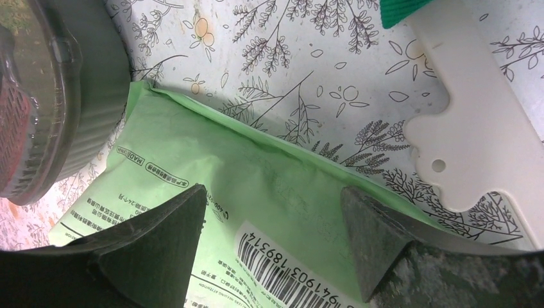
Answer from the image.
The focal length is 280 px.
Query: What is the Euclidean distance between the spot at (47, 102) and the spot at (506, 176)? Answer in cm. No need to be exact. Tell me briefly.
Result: Estimated: 27 centimetres.
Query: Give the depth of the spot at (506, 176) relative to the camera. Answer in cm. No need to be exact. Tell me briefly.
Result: The spot at (506, 176) sits about 12 centimetres away.
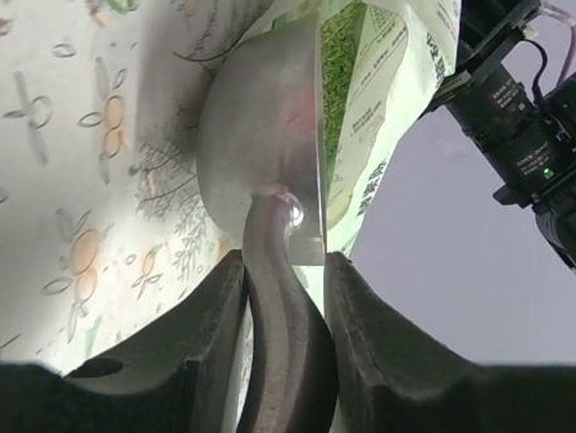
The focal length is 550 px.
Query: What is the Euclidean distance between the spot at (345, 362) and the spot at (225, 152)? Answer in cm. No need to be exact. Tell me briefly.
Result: Estimated: 9 centimetres.
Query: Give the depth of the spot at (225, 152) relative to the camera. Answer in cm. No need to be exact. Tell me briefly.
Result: The spot at (225, 152) sits about 16 centimetres away.
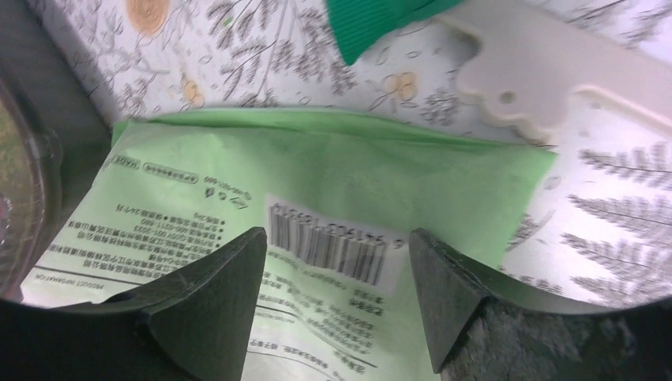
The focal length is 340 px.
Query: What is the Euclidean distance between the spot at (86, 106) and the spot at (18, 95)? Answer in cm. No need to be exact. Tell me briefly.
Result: Estimated: 5 centimetres.
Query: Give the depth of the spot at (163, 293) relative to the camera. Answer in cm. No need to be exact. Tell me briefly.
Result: The spot at (163, 293) sits about 8 centimetres away.
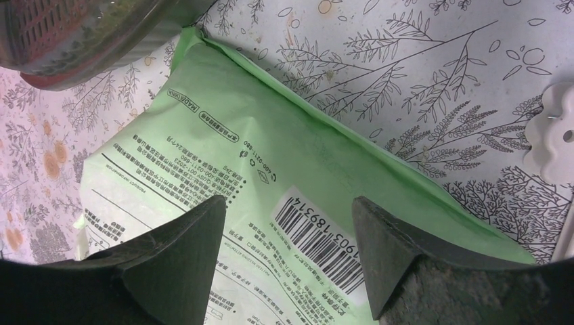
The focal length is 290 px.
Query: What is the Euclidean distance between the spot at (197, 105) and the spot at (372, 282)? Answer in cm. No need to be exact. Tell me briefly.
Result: Estimated: 13 centimetres.
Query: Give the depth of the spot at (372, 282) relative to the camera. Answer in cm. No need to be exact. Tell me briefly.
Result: The spot at (372, 282) sits about 11 centimetres away.
